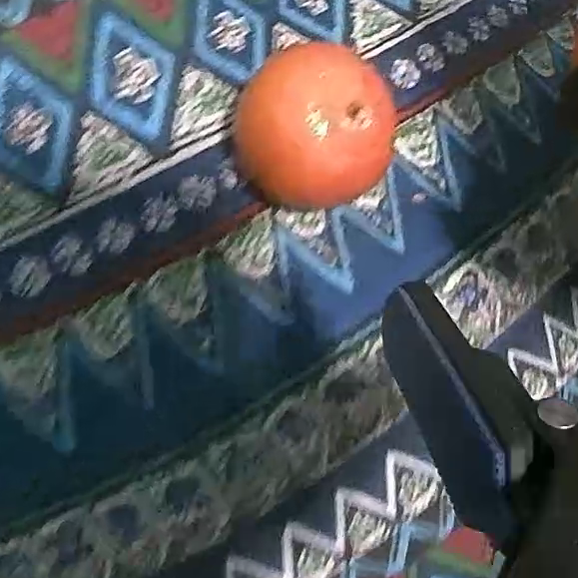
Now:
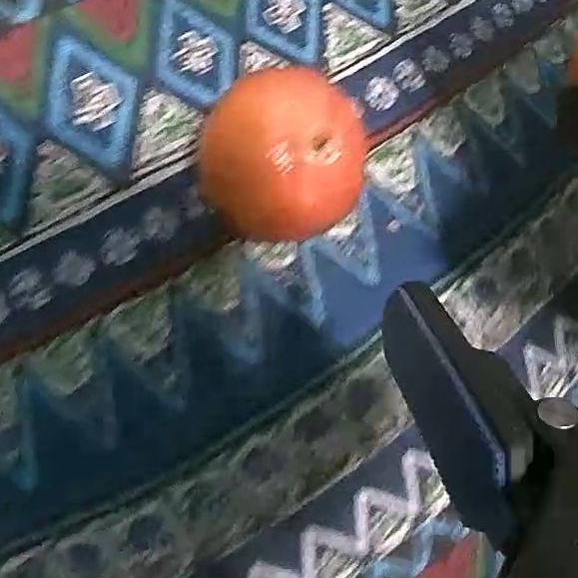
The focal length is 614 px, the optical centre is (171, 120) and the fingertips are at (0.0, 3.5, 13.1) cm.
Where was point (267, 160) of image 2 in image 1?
[303, 127]
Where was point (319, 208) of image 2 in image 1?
[352, 174]
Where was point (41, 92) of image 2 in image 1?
[84, 66]
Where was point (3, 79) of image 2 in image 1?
[47, 53]
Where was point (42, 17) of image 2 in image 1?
out of view
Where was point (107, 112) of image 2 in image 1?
[147, 86]
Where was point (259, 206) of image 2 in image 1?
[293, 173]
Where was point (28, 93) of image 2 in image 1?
[71, 67]
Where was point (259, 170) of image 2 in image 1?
[293, 138]
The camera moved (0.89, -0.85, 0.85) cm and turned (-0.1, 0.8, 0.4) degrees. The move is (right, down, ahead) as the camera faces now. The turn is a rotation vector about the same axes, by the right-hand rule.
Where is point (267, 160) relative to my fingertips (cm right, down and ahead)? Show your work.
Same point in image 1: (303, 127)
Lens distortion: small
Without the rotation = (303, 127) rotated by (0.1, -0.8, -0.4) degrees = (294, 125)
Parallax in y = 125 − 160 = -35 px
Pixels from centre = 125 − 120 = 5 px
Depth = (focal length × move down − pixels from centre × move ahead) ÷ parallax = (614 × (-0.85) − 5 × 0.85) ÷ (-35) = (-521.9 − 4.25) ÷ (-35) = -526.15 ÷ (-35) = 15.0 cm
Right of the camera = (x − centre x) × depth ÷ focal length = (267 − 171) × 15.0 ÷ 614 = 2.3 cm
Down from the camera = (y − centre y) × depth ÷ focal length = (160 − 120) × 15.0 ÷ 614 = 1.0 cm
From the fingertips = (right, down, depth) − fingertips = (2.3, 1.0, 15.0) − (0.0, 3.5, 13.1) = (2.3, -2.5, 1.9) cm
Would closing now pinch that exact spot? no
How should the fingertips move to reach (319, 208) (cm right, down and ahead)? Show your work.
Same point in image 1: (352, 174)
Lens distortion: small
Without the rotation = (352, 174) rotated by (0.1, -0.8, -0.4) degrees = (343, 171)
Parallax in y = 171 − 208 = -37 px
Pixels from centre = 171 − 120 = 51 px
Depth = (focal length × move down − pixels from centre × move ahead) ÷ parallax = (614 × (-0.85) − 51 × 0.85) ÷ (-37) = (-521.9 − 43.35) ÷ (-37) = -565.25 ÷ (-37) = 15.3 cm
Right of the camera = (x − centre x) × depth ÷ focal length = (319 − 171) × 15.3 ÷ 614 = 3.7 cm
Down from the camera = (y − centre y) × depth ÷ focal length = (208 − 120) × 15.3 ÷ 614 = 2.2 cm
From the fingertips = (right, down, depth) − fingertips = (3.7, 2.2, 15.3) − (0.0, 3.5, 13.1) = (3.7, -1.3, 2.2) cm
Would closing now pinch that exact spot? no
